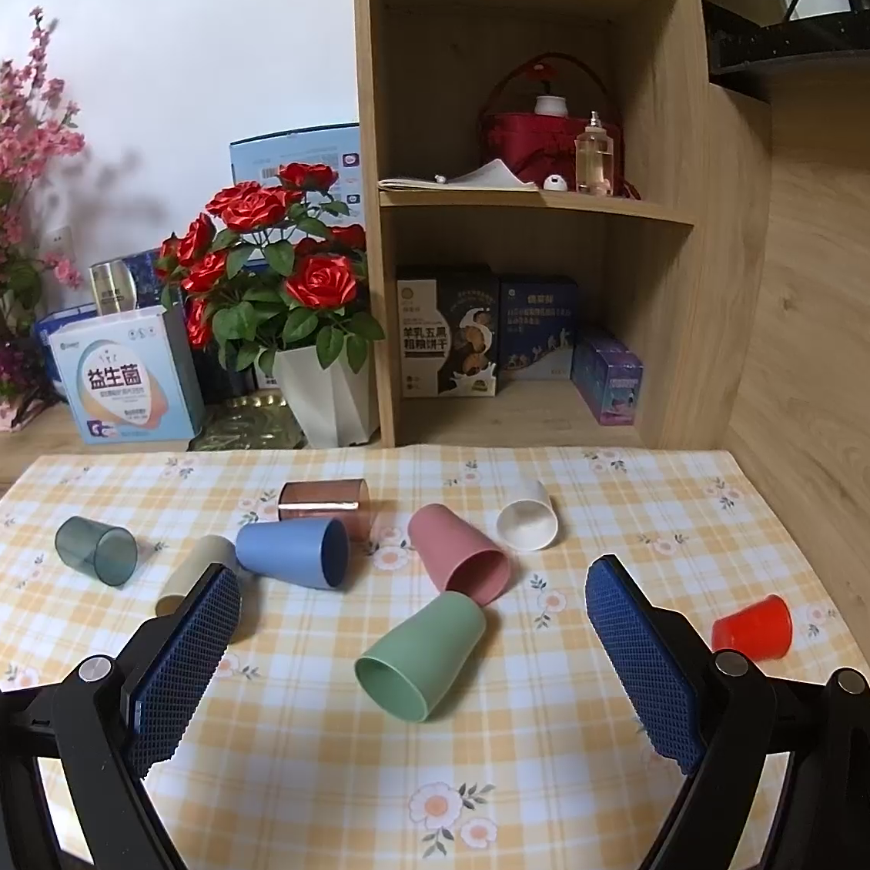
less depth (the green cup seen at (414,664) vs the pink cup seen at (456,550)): green cup
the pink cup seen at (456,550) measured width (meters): 0.066
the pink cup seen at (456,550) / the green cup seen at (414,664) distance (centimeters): 13.1
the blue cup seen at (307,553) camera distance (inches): 17.0
